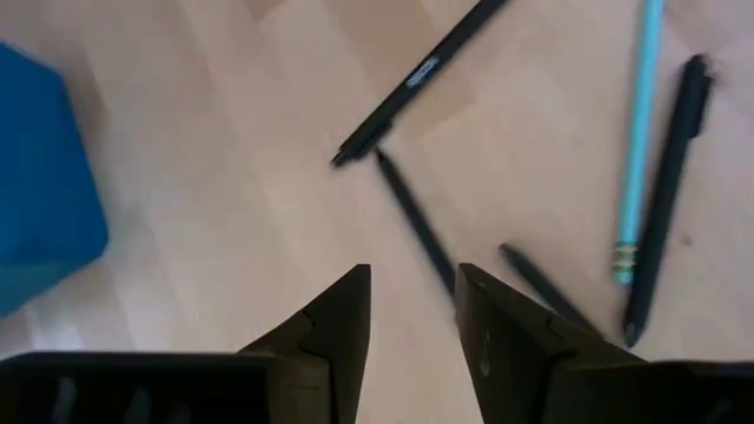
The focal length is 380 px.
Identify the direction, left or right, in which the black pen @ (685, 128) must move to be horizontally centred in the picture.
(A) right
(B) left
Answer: B
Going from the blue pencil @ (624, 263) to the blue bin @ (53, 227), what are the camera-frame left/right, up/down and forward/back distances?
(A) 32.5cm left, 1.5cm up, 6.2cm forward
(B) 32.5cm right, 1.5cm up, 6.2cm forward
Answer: A
